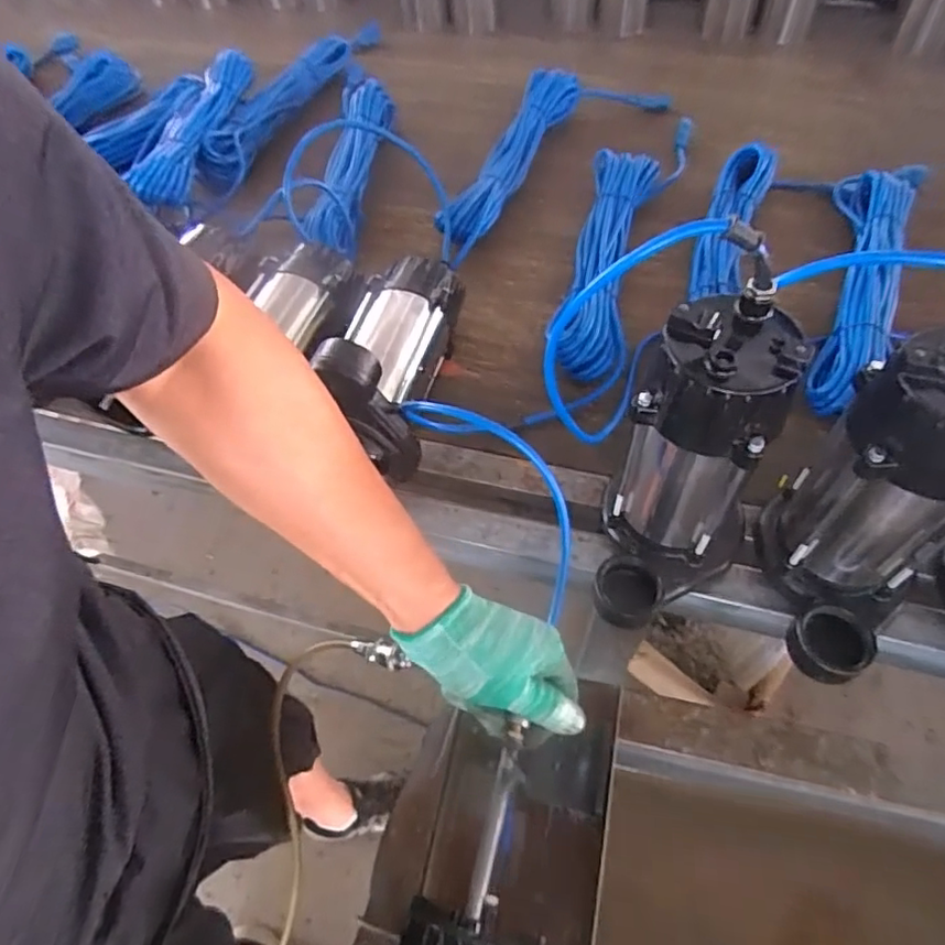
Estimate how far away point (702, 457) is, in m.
0.418
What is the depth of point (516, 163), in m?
0.813
